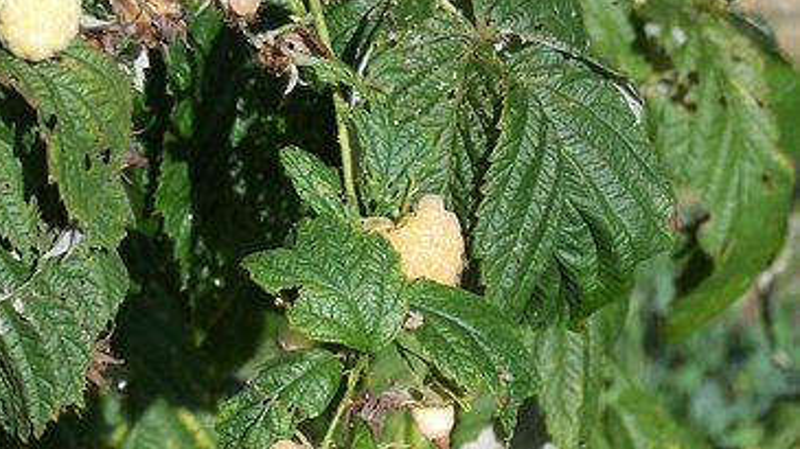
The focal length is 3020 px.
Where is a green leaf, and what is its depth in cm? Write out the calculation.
Location: (566, 191)
Edge pixels: (560, 318), (573, 60)
Size in pixels = sqrt((573 - 560)^2 + (318 - 60)^2) = 258 px
True size: about 5.2 cm
Distance from the camera = focal length * true size / size in pixels = 3020 * 5.2 / 258 = 60.9 cm
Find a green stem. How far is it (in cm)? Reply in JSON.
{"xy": [327, 47], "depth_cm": 59.4}
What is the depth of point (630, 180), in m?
0.611
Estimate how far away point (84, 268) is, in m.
0.605
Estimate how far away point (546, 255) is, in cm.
60.6
